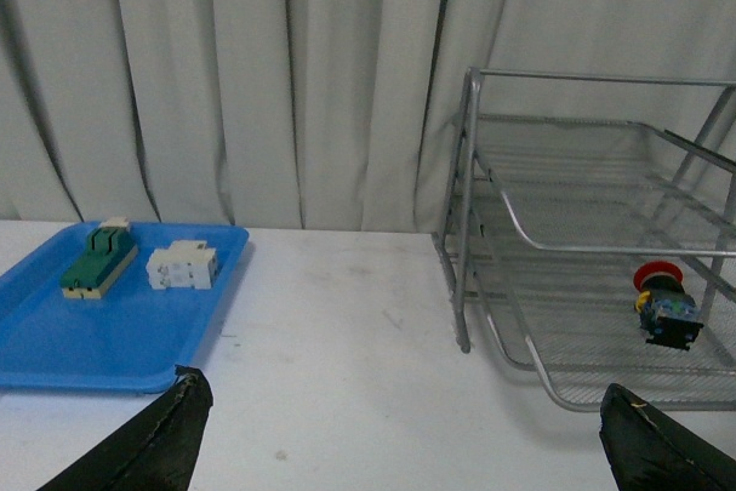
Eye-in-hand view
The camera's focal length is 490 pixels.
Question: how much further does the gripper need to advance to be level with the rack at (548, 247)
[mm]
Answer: About 262 millimetres

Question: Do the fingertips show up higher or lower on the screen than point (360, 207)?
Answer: Lower

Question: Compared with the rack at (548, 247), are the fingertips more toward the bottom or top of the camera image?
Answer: Bottom

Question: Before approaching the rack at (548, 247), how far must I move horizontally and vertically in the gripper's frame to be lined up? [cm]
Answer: 14.4 centimetres to the right, 10.0 centimetres down

